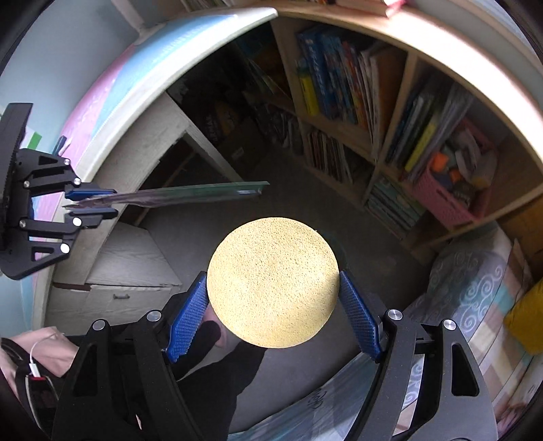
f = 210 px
which one is more distant the spot at pixel column 434, row 116 or the round yellow sponge disc at column 273, row 283
A. the round yellow sponge disc at column 273, row 283
B. the spot at pixel column 434, row 116
B
What's the camera depth reading for the spot at pixel column 278, row 289?
A. 11 cm
B. 6 cm
A
Let me know the depth of the spot at pixel column 239, row 223.
A. 63 cm
B. 28 cm
C. 95 cm
D. 42 cm
C
Could you work out the distance between the spot at pixel column 140, row 305 and the round yellow sponge disc at column 273, row 283?
A. 182 cm
B. 90 cm
B
Give me the range from the camera to the spot at pixel column 288, row 318.
A. 40 cm
B. 20 cm
C. 10 cm
C
